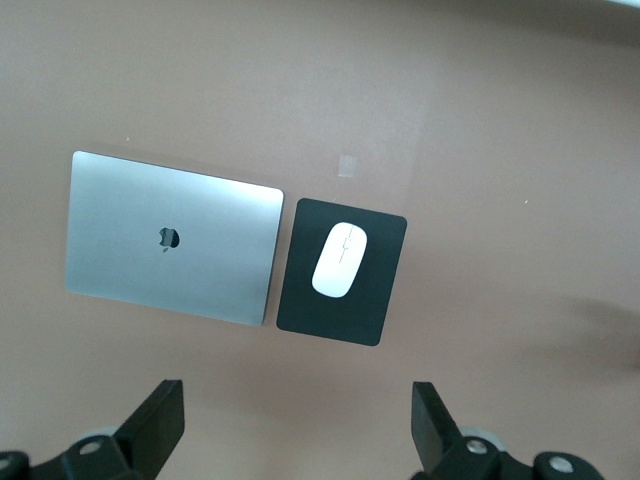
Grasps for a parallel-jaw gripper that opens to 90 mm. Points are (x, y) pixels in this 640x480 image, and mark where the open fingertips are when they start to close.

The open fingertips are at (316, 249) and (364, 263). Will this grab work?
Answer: Yes

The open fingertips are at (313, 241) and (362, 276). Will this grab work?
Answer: Yes

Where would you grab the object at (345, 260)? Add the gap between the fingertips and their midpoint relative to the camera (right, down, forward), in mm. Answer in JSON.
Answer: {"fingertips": [[314, 251], [364, 267]], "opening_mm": 78, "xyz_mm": [24, 22, 573]}

